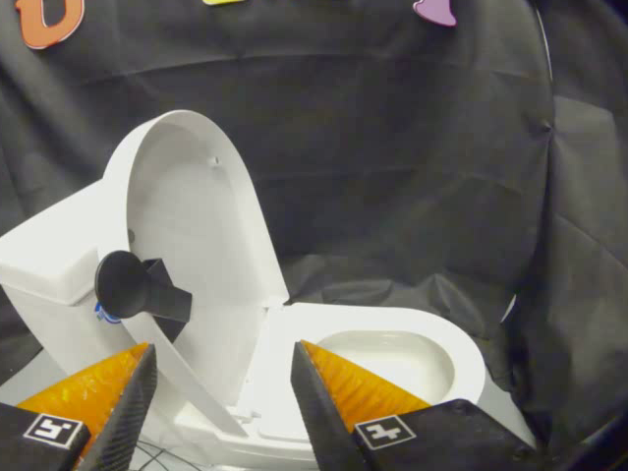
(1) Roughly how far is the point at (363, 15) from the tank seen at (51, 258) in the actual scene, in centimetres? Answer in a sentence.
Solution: The tank seen at (51, 258) lies at a distance from the point at (363, 15) of about 91.9 cm.
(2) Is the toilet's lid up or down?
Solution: Up
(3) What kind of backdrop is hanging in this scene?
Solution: Wrinkled black fabric or sheeting
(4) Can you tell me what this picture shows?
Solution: A gripper with orange-lined fingers is in front of a white toilet, with a black sheet hanging behind it and parts of colourful shapes along the top.
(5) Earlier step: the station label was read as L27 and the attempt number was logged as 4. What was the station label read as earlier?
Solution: L27
